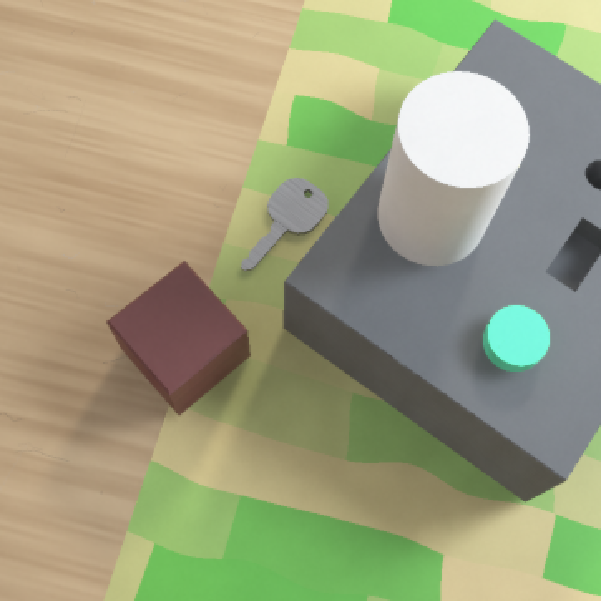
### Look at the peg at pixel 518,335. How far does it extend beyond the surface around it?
0.3 in

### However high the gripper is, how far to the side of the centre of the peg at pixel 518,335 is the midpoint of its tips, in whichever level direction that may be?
4.6 in

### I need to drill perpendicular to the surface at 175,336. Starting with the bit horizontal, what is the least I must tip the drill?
90 deg

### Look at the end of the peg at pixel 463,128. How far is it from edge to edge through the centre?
1.6 in

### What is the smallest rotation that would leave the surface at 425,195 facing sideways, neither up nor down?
0 deg

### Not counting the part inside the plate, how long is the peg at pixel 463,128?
2.6 in

